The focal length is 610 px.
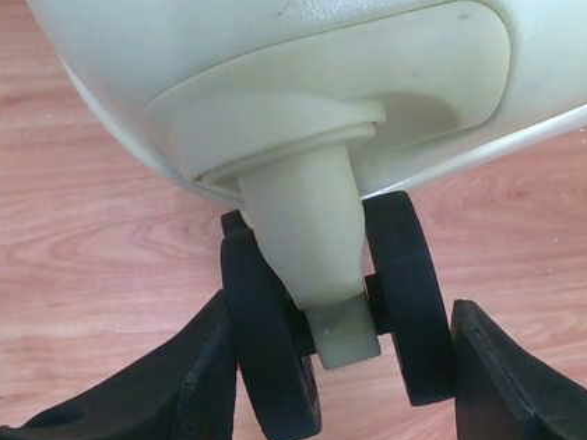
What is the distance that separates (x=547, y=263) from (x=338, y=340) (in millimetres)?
295

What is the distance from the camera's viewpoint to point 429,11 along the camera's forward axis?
108 mm

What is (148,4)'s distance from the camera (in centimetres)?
10.1

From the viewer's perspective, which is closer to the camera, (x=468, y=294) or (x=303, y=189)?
(x=303, y=189)

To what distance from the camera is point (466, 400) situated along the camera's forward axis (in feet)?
0.410

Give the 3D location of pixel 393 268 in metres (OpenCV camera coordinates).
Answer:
(0.022, 0.011, 0.130)

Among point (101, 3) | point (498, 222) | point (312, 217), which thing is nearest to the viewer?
point (101, 3)

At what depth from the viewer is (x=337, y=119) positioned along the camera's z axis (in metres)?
0.115

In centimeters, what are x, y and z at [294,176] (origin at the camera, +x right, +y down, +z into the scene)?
(0.0, -0.8, 12.0)

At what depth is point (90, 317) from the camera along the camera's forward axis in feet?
1.180

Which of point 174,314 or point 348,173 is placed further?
point 174,314

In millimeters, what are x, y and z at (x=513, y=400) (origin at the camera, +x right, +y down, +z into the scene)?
(33, 27, 87)

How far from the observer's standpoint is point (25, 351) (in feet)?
1.174

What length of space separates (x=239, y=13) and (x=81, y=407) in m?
0.065

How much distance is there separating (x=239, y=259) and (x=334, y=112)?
0.039 m

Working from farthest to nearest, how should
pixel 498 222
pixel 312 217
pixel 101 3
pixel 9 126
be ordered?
1. pixel 498 222
2. pixel 9 126
3. pixel 312 217
4. pixel 101 3

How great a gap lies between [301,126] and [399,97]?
2.1cm

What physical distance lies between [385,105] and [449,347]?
0.054 meters

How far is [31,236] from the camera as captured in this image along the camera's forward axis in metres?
0.352

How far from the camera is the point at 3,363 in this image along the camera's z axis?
0.357 meters

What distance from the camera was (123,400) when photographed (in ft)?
0.279

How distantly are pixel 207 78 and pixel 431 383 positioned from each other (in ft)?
0.261

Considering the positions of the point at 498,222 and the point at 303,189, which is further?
the point at 498,222
